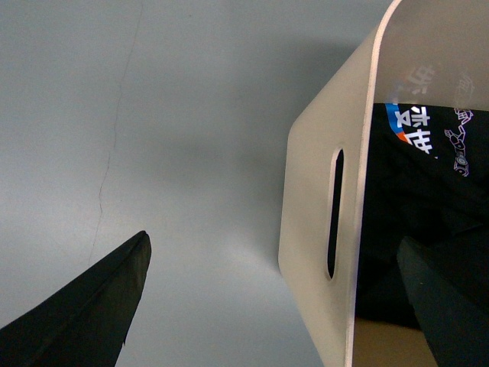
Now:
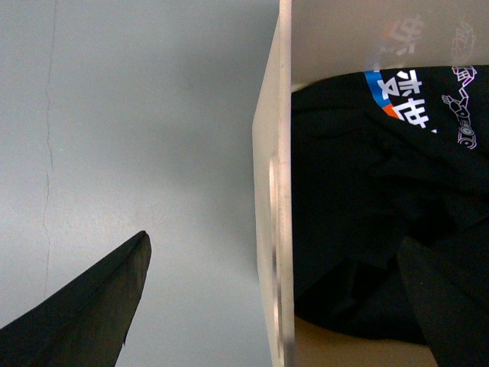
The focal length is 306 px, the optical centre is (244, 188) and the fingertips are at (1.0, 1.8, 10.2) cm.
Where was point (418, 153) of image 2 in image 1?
[422, 173]
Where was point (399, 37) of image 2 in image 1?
[415, 80]
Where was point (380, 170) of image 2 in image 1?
[390, 183]
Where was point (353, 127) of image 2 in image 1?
[372, 146]
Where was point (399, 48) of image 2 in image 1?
[414, 88]
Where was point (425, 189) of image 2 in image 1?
[426, 203]
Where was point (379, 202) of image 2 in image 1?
[387, 209]
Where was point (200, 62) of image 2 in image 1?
[252, 77]
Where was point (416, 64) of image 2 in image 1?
[427, 103]
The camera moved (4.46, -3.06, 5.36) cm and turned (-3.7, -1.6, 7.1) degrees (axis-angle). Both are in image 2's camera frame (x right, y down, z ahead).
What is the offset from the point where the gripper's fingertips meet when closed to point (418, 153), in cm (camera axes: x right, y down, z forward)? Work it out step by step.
Match in image 1: (422, 173)
Lens distortion: small
Corrected for the turn = (422, 173) rotated by (3.7, 1.6, -7.1) degrees = (430, 130)
Shift in y = 130 - 153 = -23 px
Pixels from centre = 130 - 188 = -58 px
Depth = (focal length * move down - pixels from centre * move ahead) / shift = (306 * (-3.06) - (-58) * 5.36) / (-23) = (-936.36 - (-310.88)) / (-23) = -625.48 / (-23) = 27.2 cm
Right of the camera = (x - centre x) * depth / focal length = (418 - 244) * 27.2 / 306 = 15.5 cm
Down from the camera = (y - centre y) * depth / focal length = (153 - 188) * 27.2 / 306 = -3.1 cm
Offset = (right, down, depth) - fingertips = (15.5, -3.1, 27.2) - (1.0, 1.8, 10.2) = (14.5, -4.9, 17.0) cm
Between the fingers? no
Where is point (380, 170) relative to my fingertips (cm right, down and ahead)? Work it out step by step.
Match in image 1: (390, 183)
Lens distortion: small
Corrected for the turn = (390, 183) rotated by (3.7, 1.6, -7.1) degrees = (398, 144)
Shift in y = 144 - 170 = -26 px
Pixels from centre = 144 - 188 = -44 px
Depth = (focal length * move down - pixels from centre * move ahead) / shift = (306 * (-3.06) - (-44) * 5.36) / (-26) = (-936.36 - (-235.84)) / (-26) = -700.52 / (-26) = 26.9 cm
Right of the camera = (x - centre x) * depth / focal length = (380 - 244) * 26.9 / 306 = 12.0 cm
Down from the camera = (y - centre y) * depth / focal length = (170 - 188) * 26.9 / 306 = -1.6 cm
Offset = (right, down, depth) - fingertips = (12.0, -1.6, 26.9) - (1.0, 1.8, 10.2) = (11.0, -3.4, 16.7) cm
Between the fingers? no
